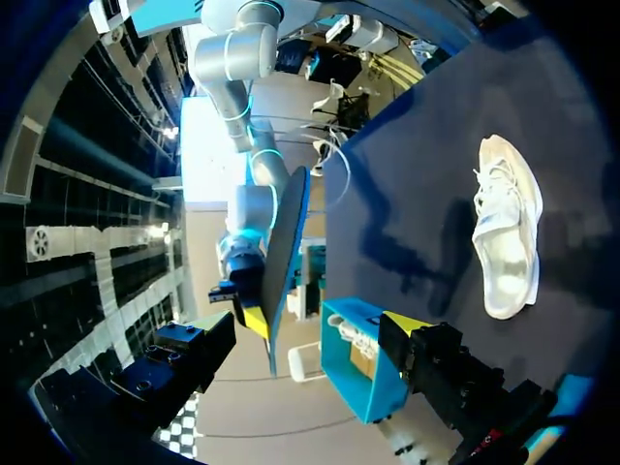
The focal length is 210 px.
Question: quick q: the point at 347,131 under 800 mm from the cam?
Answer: nope

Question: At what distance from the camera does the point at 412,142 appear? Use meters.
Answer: 0.454 m

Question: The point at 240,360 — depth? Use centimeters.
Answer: 209.7 cm

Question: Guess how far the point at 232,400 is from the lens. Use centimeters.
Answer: 156.8 cm

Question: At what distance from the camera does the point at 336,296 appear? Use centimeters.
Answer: 93.8 cm

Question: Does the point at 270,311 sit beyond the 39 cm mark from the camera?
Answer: nope

